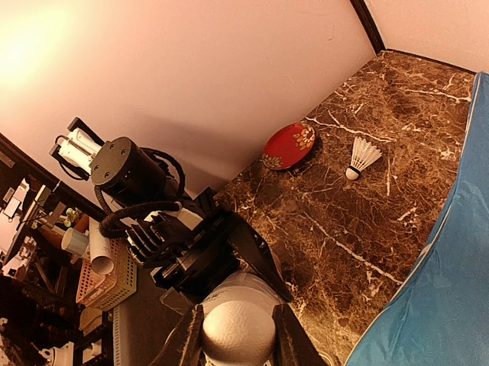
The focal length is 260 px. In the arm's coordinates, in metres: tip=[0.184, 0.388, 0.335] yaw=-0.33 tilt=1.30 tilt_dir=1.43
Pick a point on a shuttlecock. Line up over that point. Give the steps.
Shuttlecock: pixel (365, 154)
Going straight down, the gripper lands at: (372, 354)
Error right in the picture ≈ 0.094 m, ignoring height (the point only appears left of the landing spot because of the viewpoint)
Error up in the picture ≈ 0.333 m
Picture right, in the arm's axes = (cos(yaw), sin(yaw)) = (cos(-0.33), sin(-0.33)) = (0.946, -0.324)
Picture up, in the arm's axes = (-sin(yaw), cos(yaw)) = (0.324, 0.946)
Move = error right × picture right + error up × picture up = 0.094 × (0.946, -0.324) + 0.333 × (0.324, 0.946) = (0.197, 0.285) m
Target = tip + move = (0.184, 0.388) + (0.197, 0.285) = (0.381, 0.673) m
Distance to move = √(0.197² + 0.285²) = 0.346 m
Lined up before the move (within 0.02 m)? 0.346 ≥ 0.02, so no
